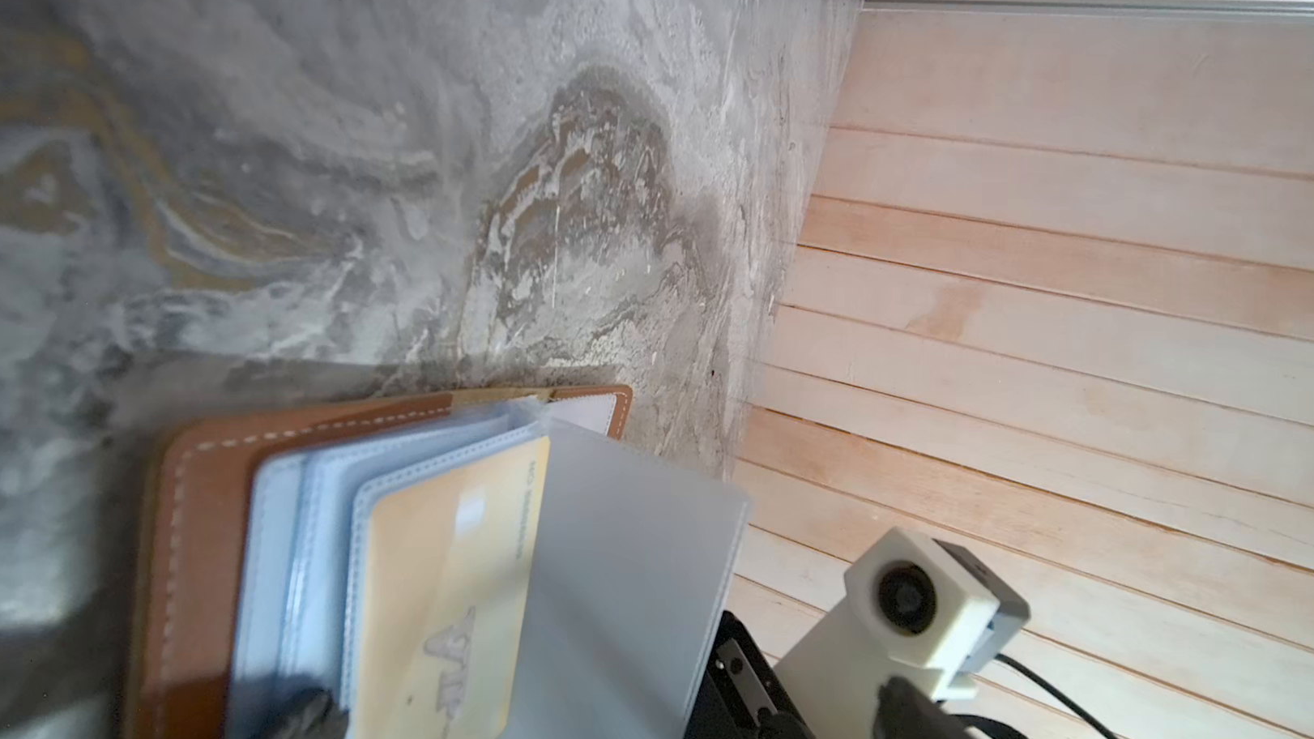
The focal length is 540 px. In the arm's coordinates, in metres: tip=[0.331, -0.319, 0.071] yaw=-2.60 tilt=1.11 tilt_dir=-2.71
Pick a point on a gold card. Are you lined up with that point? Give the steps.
Gold card: at (454, 531)
Spot straight below the gripper: (404, 614)
Offset right in the picture ~ 0.016 m
Offset up in the picture ~ 0.008 m
Picture right, in the arm's axes = (cos(yaw), sin(yaw)) = (cos(-2.60), sin(-2.60)) = (-0.857, -0.516)
Picture up, in the arm's axes = (-sin(yaw), cos(yaw)) = (0.516, -0.857)
Move = offset right * picture right + offset up * picture up = 0.016 * (-0.857, -0.516) + 0.008 * (0.516, -0.857) = (-0.010, -0.015) m
Target = tip + move = (0.331, -0.319) + (-0.010, -0.015) = (0.321, -0.334) m
Length of the move = sqrt((-0.010)**2 + (-0.015)**2) = 0.018 m
Lined up (within 0.02 m)? 0.018 < 0.02, so yes
